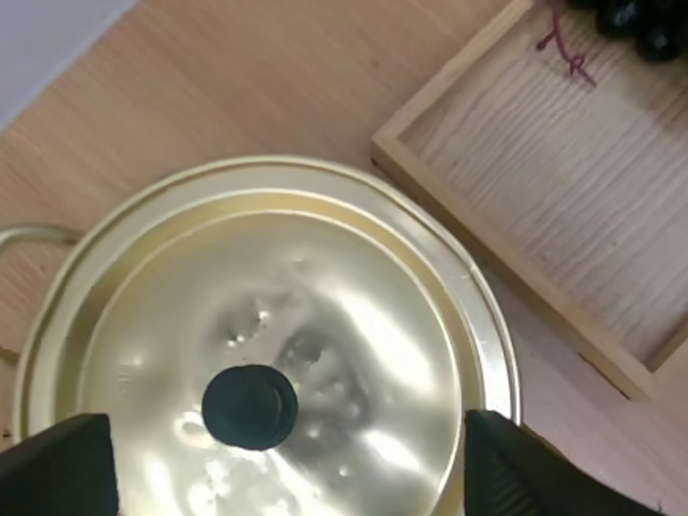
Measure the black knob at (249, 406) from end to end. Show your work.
Real span ≈ 2.4 cm
Endpoints: (242, 447), (258, 364)
Span in the image = √((258 - 242)² + (447 - 364)²) = 85 px
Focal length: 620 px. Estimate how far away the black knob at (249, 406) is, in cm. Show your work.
Distance from the camera = focal length · real span / span in the image = 620 · 2.4 / 85 = 17.5 cm
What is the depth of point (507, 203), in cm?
27.4
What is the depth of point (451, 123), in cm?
28.0
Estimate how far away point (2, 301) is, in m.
0.292
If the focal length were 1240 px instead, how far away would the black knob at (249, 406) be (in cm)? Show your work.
Distance from the camera = focal length · real span / span in the image = 1240 · 2.4 / 85 = 35.0 cm
